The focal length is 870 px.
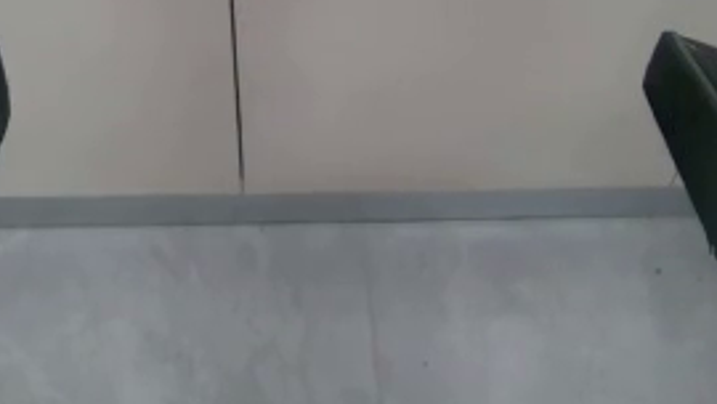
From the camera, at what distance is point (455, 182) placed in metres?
0.82

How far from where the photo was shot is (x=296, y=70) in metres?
0.69

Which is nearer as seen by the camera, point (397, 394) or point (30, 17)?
point (30, 17)

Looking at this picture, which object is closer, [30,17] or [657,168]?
[30,17]

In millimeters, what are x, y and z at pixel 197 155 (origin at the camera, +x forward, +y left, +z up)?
(755, 145, 42)

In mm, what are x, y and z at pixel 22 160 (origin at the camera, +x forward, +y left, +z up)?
(739, 302, 36)

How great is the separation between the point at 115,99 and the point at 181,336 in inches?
9.65

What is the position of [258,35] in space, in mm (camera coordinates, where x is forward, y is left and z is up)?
(655, 79, 129)

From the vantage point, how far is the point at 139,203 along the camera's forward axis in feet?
2.75

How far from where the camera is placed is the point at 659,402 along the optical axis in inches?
32.20

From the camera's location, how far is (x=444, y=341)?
2.746ft

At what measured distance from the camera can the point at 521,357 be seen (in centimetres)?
83.3

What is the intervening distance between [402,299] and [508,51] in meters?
0.28

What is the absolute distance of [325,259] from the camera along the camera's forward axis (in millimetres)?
878

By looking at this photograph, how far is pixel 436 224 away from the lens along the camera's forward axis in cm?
91.2

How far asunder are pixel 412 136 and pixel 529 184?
13.9 cm

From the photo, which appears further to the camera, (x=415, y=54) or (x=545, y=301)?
(x=545, y=301)

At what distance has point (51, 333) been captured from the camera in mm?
800

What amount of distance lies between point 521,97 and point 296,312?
0.974ft

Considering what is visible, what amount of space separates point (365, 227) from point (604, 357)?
0.844 feet

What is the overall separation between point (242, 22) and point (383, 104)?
0.15 m
